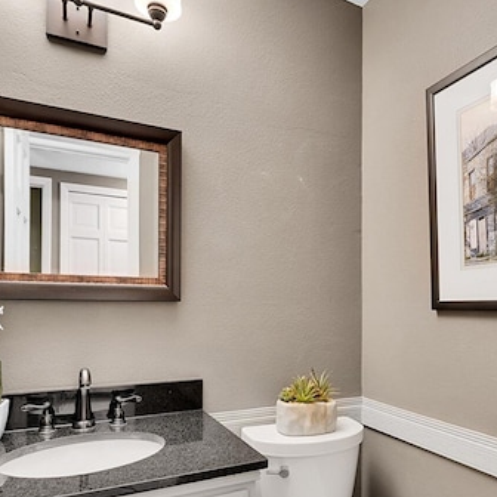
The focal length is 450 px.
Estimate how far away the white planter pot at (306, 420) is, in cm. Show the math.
Endpoints: (275, 418), (337, 418)
True span: about 20.0 cm
Span in pixels = 337 - 275 = 62 px
Depth = focal length * true span / span in pixels = 450 * 20.0 / 62 = 145.2 cm
